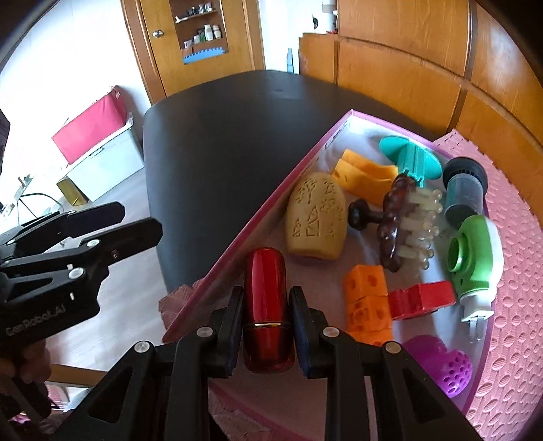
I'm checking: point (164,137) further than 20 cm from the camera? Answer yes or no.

yes

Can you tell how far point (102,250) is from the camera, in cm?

7.8 cm

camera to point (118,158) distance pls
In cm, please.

106.3 cm

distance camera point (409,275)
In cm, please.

12.4 cm

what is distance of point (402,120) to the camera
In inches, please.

12.9 in

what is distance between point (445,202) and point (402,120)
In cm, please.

29.3 cm

